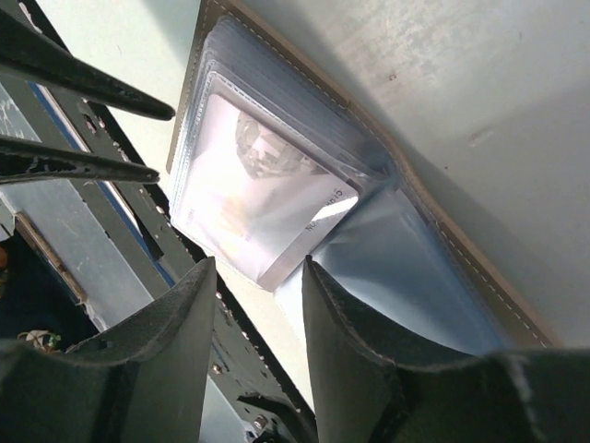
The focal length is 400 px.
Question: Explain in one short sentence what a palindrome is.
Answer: A palindrome is a word or phrase that reads the same forwards and backwards.

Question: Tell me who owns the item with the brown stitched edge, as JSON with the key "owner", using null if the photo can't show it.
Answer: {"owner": null}

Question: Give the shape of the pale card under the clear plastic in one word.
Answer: Rectangular

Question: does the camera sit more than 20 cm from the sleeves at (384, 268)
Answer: No

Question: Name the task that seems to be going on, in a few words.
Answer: Handling a card in a plastic-sleeved holder

